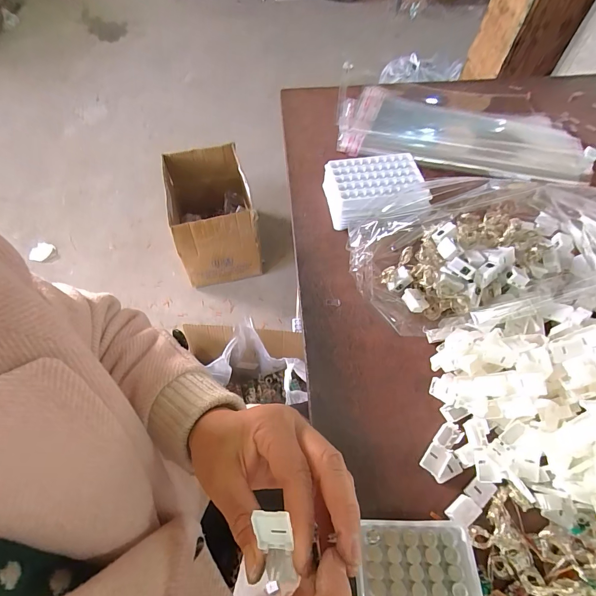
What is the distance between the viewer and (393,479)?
327 mm

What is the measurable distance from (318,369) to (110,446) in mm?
223

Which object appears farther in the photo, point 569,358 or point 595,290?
point 595,290

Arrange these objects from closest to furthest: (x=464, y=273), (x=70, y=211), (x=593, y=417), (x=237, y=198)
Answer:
(x=593, y=417), (x=464, y=273), (x=237, y=198), (x=70, y=211)

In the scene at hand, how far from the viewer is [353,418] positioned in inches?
14.05

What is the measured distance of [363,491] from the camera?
1.059ft

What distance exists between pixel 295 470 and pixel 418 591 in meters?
0.174

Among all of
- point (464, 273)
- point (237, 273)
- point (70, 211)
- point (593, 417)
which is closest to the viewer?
point (593, 417)

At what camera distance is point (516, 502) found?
0.302 metres

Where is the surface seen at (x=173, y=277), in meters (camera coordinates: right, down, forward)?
(-0.493, -0.075, 1.332)

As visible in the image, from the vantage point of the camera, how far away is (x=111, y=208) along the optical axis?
5.114 ft

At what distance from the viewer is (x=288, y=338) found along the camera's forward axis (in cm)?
88.0

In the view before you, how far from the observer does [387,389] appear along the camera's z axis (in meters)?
0.372

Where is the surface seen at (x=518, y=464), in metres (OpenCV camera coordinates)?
(0.201, 0.154, 0.317)

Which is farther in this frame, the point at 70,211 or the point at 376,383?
the point at 70,211

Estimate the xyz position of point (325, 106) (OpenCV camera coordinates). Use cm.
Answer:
(4.5, -32.9, 62.2)

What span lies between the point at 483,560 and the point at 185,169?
139.0 centimetres

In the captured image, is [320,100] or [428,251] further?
[320,100]

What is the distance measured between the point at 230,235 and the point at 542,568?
3.420 feet

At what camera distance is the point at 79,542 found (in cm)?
18.3

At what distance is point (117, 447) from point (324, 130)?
547mm

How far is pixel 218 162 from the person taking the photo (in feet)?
4.169

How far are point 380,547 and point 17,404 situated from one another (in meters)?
0.284
